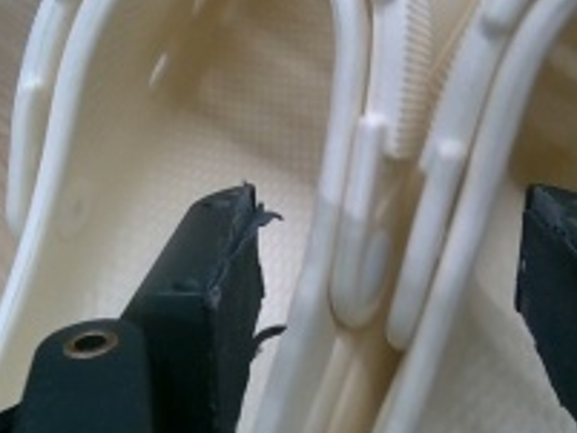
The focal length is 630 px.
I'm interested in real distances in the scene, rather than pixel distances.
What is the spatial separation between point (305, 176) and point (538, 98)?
7.7cm

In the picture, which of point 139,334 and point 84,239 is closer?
point 139,334

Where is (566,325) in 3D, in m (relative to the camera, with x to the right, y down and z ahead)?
(0.038, 0.015, 0.083)

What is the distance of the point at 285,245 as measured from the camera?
190mm

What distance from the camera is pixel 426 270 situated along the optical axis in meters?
0.109

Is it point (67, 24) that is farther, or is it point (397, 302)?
point (67, 24)

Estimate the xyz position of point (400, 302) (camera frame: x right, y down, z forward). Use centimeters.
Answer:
(2.0, 1.6, 11.3)

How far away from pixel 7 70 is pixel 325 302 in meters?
0.219

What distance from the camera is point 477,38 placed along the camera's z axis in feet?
0.315

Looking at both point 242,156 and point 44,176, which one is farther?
point 242,156

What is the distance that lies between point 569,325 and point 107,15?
0.114 metres

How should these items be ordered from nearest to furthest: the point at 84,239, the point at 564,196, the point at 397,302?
1. the point at 564,196
2. the point at 397,302
3. the point at 84,239

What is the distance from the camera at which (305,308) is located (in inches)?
4.49

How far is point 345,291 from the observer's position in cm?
11.5

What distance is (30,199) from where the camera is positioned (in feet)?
0.513

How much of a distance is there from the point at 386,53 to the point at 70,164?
8.6 cm

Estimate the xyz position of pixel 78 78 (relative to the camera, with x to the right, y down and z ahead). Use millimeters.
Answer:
(-47, -31, 144)

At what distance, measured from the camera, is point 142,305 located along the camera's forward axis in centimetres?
7.5

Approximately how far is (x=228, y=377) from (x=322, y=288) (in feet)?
0.125

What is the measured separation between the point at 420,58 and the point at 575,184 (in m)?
0.087

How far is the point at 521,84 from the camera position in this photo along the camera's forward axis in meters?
0.095

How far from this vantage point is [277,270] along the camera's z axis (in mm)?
187

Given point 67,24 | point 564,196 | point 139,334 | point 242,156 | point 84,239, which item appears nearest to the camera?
point 139,334
